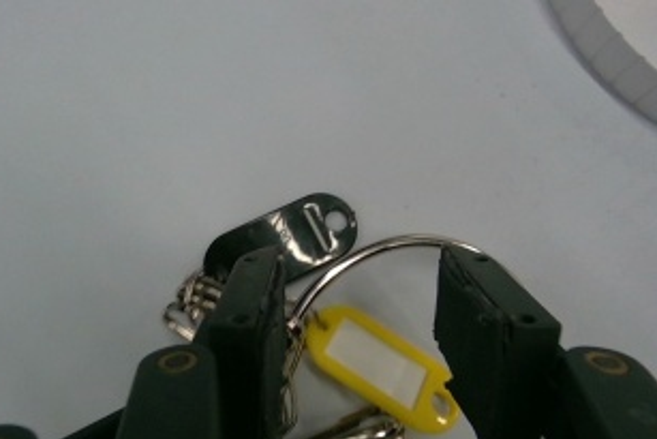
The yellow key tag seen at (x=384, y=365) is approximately 21 mm in width.
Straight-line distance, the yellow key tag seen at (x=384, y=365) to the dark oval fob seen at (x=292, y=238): 46 mm.
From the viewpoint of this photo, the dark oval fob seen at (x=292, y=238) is 140 mm away.
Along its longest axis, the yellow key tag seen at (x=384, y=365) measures 50 mm.
